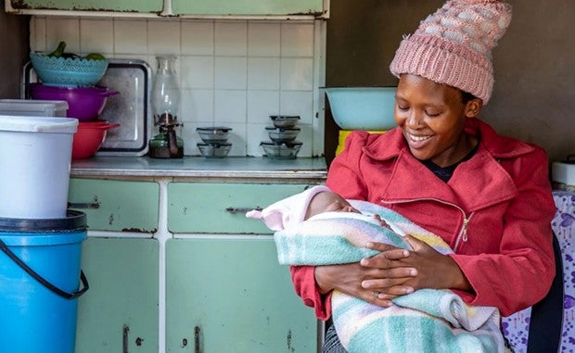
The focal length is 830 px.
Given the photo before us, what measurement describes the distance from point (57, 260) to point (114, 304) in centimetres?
39

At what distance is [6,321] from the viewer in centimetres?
282

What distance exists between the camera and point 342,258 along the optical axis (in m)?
1.76

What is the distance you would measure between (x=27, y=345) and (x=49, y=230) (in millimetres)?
408

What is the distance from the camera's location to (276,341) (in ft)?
10.5

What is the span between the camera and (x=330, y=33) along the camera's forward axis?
3.73 meters

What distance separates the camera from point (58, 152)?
112 inches

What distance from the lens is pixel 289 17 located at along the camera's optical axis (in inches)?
130

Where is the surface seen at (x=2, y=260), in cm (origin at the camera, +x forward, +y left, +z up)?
(281, 97, -29)

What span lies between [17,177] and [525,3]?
7.53 feet

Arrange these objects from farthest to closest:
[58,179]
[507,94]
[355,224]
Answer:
[507,94] > [58,179] > [355,224]

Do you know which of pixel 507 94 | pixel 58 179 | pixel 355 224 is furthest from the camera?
pixel 507 94

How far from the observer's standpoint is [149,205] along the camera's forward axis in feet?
10.2

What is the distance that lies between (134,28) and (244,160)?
78cm

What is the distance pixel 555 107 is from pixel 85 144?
2.08 meters

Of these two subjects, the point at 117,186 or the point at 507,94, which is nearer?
the point at 117,186

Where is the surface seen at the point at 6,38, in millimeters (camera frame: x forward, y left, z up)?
(3436, 1171, 575)

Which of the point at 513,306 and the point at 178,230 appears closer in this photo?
the point at 513,306

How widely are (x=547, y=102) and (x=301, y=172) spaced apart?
4.32ft

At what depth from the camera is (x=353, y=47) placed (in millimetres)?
3719

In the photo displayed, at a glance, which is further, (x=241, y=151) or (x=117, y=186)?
(x=241, y=151)

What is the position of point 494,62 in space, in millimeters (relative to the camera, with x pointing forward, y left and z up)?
(3705, -930, 512)

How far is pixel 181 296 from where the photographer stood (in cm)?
317
